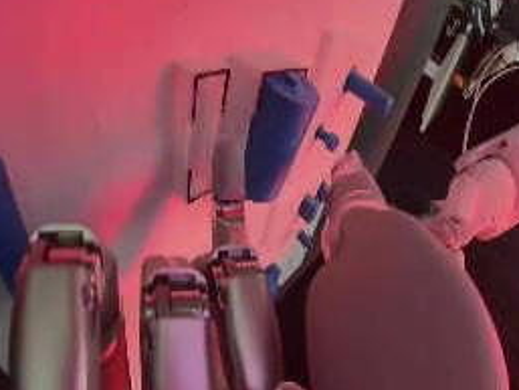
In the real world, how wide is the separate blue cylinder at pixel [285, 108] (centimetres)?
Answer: 2.6 centimetres
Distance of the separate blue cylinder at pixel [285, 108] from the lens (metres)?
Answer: 0.127 metres
